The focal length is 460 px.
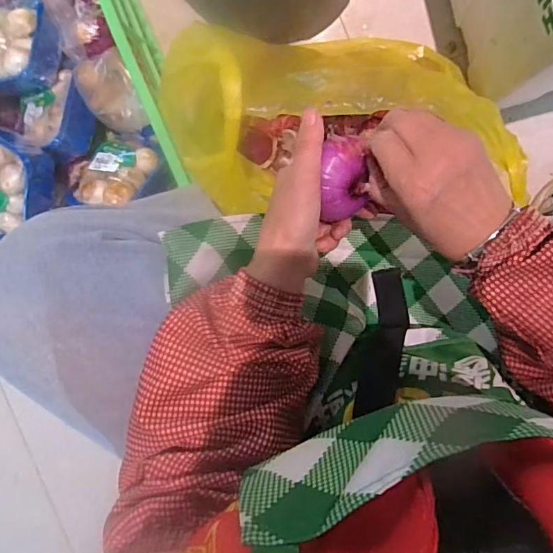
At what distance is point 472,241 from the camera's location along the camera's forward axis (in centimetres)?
31.8

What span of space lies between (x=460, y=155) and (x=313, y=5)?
0.47 m

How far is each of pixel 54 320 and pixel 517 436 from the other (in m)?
0.30

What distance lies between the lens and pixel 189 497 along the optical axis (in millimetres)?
317

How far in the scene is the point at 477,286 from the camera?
0.32 meters

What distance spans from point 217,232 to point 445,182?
7.50 inches

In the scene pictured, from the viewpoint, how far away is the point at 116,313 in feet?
1.15

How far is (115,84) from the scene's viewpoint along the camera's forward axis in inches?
25.46

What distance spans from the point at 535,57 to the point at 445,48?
0.27m

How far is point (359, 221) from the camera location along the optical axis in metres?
0.49

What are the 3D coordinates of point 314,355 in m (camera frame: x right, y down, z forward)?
(0.032, 0.066, 0.385)

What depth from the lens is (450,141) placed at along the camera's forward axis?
30.3cm

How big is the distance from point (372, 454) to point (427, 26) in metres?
0.68

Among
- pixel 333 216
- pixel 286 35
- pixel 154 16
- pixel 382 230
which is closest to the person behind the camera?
pixel 333 216

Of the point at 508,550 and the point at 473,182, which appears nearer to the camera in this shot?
the point at 508,550

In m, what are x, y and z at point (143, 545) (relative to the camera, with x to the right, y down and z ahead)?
(-0.089, 0.181, 0.317)

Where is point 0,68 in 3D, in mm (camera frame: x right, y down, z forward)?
(-368, -279, 620)

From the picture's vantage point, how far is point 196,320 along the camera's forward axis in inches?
13.56

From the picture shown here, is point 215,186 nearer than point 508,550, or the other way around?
point 508,550

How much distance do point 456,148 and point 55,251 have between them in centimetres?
29.3

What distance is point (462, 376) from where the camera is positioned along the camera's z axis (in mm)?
377

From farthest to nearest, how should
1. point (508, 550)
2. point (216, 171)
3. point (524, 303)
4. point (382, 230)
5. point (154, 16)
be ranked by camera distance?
1. point (154, 16)
2. point (382, 230)
3. point (216, 171)
4. point (524, 303)
5. point (508, 550)

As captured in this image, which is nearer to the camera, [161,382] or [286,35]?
[161,382]
